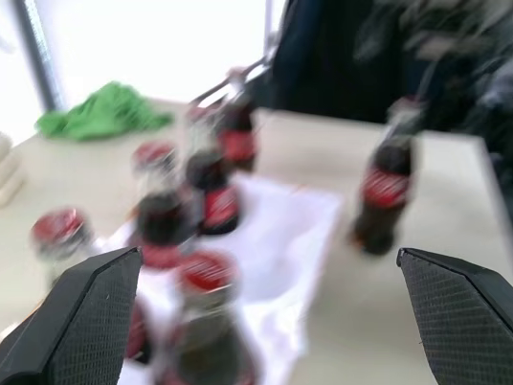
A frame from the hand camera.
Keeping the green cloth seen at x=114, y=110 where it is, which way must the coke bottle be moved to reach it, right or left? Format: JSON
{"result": "left"}
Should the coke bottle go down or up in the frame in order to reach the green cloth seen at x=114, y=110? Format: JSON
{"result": "up"}
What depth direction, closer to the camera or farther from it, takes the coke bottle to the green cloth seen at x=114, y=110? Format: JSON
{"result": "farther"}
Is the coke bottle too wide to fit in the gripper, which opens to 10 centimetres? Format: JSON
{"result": false}
